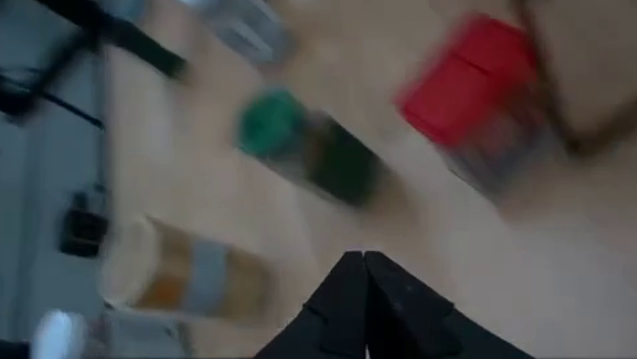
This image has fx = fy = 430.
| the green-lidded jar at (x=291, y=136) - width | 4.5cm |
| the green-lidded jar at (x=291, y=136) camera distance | 24.0cm |
